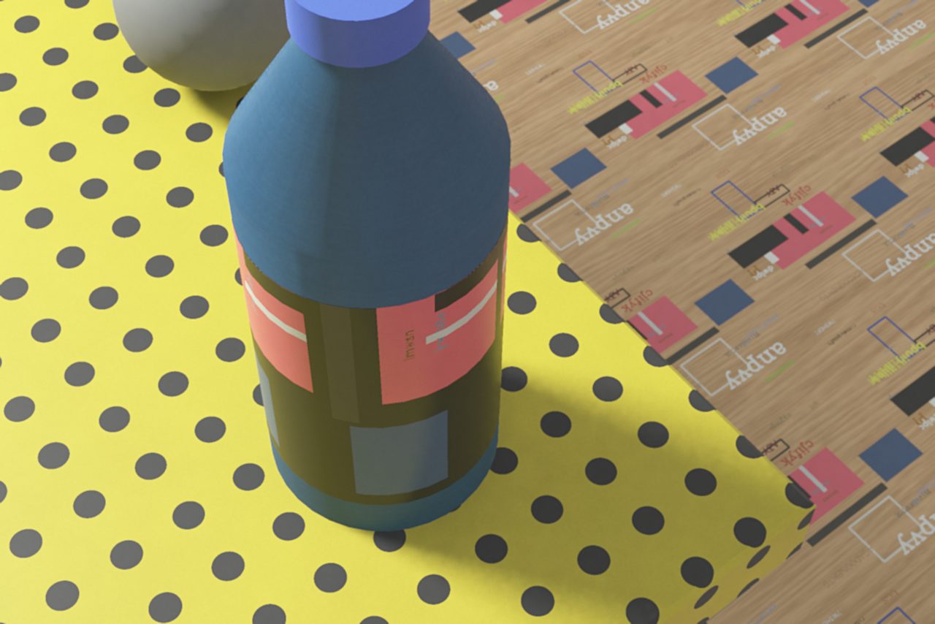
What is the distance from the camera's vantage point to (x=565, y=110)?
1.60 m

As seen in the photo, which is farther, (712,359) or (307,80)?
(712,359)

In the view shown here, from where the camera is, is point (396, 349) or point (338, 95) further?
point (396, 349)

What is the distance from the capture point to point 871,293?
146.6cm

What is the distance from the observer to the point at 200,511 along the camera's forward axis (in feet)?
1.48

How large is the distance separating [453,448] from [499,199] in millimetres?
88

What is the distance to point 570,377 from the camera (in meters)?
0.48

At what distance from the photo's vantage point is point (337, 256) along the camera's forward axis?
1.143 ft

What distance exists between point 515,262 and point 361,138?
17.2cm

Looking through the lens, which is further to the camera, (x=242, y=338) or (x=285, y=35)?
(x=285, y=35)

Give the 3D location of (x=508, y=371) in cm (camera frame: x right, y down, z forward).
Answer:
(1.2, 1.8, 48.0)

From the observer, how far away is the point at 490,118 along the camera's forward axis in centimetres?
36.2

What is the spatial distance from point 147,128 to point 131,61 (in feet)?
0.11

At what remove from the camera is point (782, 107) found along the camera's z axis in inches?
63.09

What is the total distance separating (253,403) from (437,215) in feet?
0.47

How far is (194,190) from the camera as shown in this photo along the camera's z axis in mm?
521

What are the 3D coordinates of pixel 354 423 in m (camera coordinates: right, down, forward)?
(-0.028, 0.028, 0.402)
